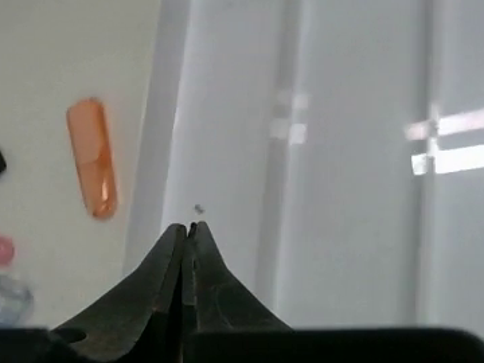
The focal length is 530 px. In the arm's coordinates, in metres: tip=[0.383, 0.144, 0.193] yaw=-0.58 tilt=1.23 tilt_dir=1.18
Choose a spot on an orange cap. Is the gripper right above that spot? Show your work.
Orange cap: pixel (88, 124)
Where the gripper would land: (338, 280)
Error right in the image ≈ -0.160 m
Error up in the image ≈ 0.113 m
Image right, in the arm's axes = (cos(yaw), sin(yaw)) = (cos(-0.58), sin(-0.58)) = (0.836, -0.548)
Image up, in the arm's axes = (-sin(yaw), cos(yaw)) = (0.548, 0.836)
Move = error right · image right + error up · image up = -0.160 · (0.836, -0.548) + 0.113 · (0.548, 0.836) = (-0.072, 0.182) m
New position = tip + move = (0.383, 0.144) + (-0.072, 0.182) = (0.311, 0.326) m
Distance to move = √((-0.072)² + 0.182²) = 0.196 m
Lined up (within 0.02 m)? 0.196 ≥ 0.02, so no
